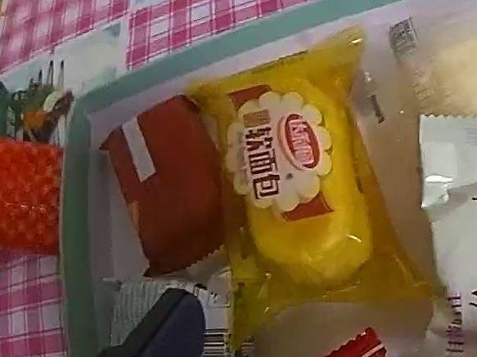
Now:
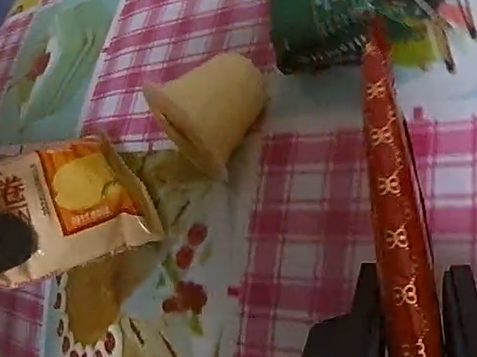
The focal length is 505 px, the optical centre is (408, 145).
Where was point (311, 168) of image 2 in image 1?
out of view
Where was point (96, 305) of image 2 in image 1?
out of view
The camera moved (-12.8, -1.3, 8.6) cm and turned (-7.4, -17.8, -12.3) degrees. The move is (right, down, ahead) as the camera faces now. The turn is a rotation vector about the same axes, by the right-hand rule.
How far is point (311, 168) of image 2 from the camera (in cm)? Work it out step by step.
Match in image 1: out of view, so can't triangulate
Depth by eye ~ 17.9 cm
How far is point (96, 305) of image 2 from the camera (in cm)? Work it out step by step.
Match in image 1: out of view, so can't triangulate
Depth by eye ~ 18.4 cm
